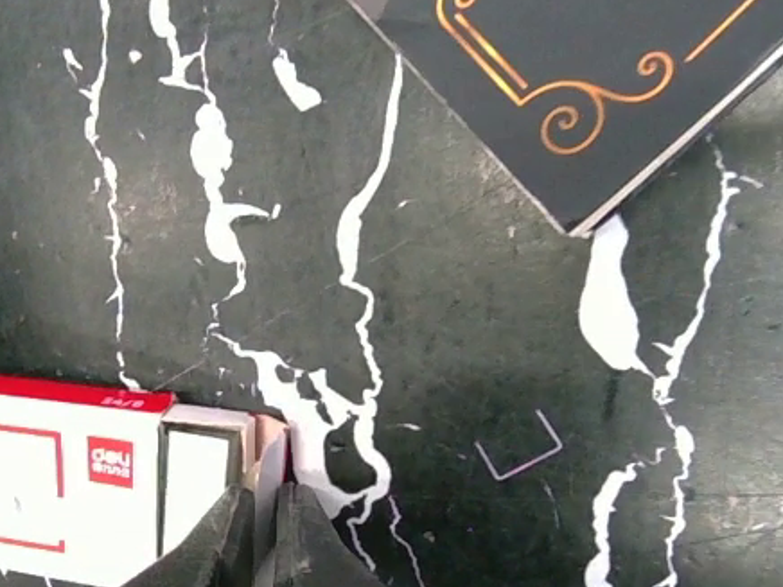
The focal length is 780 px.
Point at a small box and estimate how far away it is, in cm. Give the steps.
Pixel: (65, 492)
Opposite edges: (45, 577), (67, 383)
Size in the image = sqrt((67 - 45)^2 + (577 - 383)^2) = 195 px
Real size: about 4.1 cm
Depth = focal length * real size / size in the image = 780 * 4.1 / 195 = 16.4 cm
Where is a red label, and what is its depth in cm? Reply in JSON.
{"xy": [108, 460], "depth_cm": 15.0}
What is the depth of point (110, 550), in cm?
15.6
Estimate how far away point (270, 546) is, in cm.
15.1
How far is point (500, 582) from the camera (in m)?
0.140
